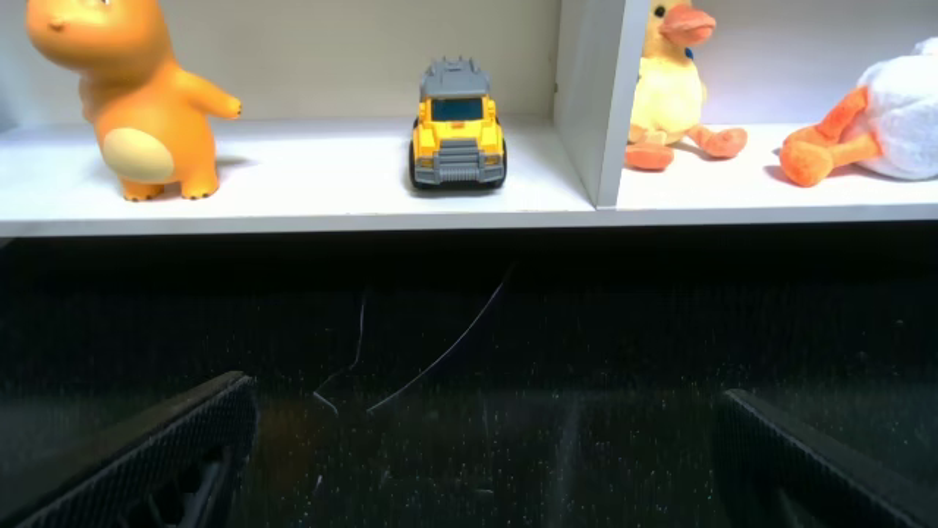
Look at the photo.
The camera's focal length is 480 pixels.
Find how much the yellow toy truck at [458, 125] is above or below the end effector axis, per the wrist camera.
A) down 0.8 in
B) up 0.8 in
Answer: B) up 0.8 in
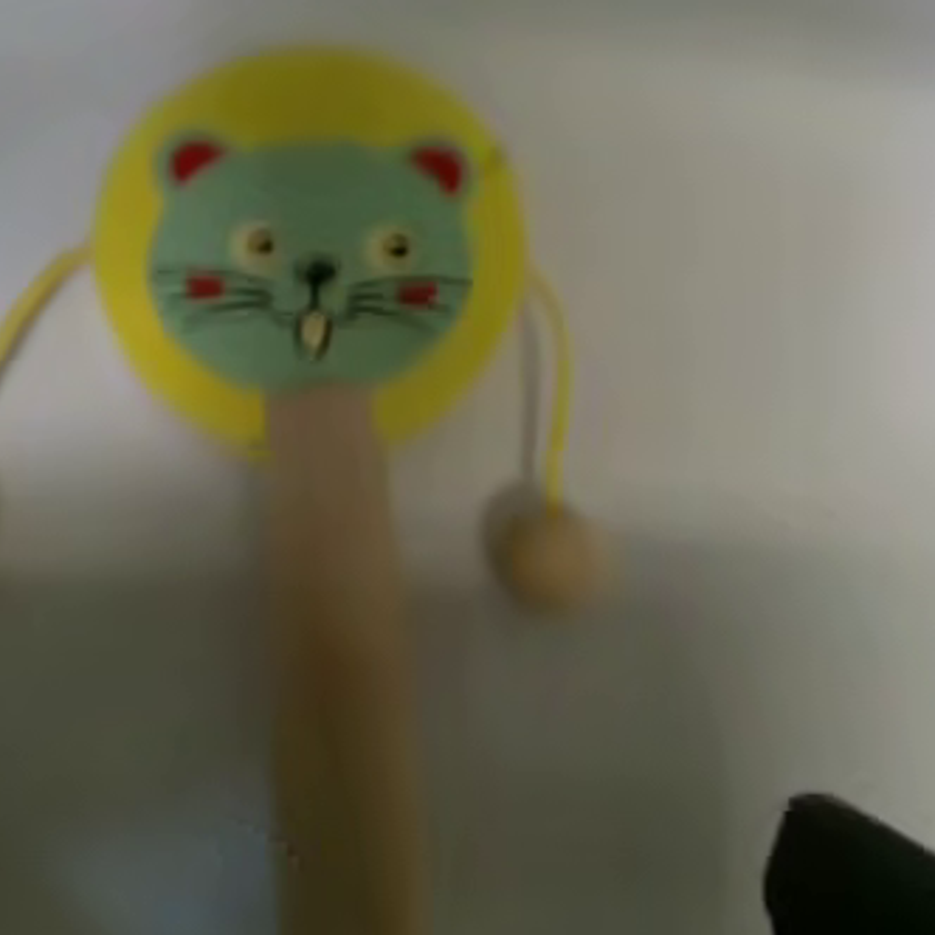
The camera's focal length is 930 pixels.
Find how much the cat-face rattle drum at [314, 314] is above or below the end effector axis, per the wrist camera.
A) down 1.7 in
B) up 1.7 in
Answer: B) up 1.7 in
